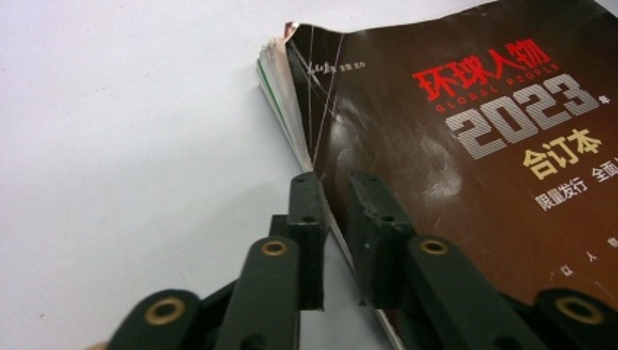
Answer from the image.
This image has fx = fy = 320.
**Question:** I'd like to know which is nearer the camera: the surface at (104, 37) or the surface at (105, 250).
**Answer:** The surface at (105, 250)

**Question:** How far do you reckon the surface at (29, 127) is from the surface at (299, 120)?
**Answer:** About 119 millimetres

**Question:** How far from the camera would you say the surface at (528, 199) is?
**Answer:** About 125 millimetres

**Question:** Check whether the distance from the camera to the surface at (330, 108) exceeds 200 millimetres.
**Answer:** No

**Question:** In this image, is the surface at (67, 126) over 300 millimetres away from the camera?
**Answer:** No

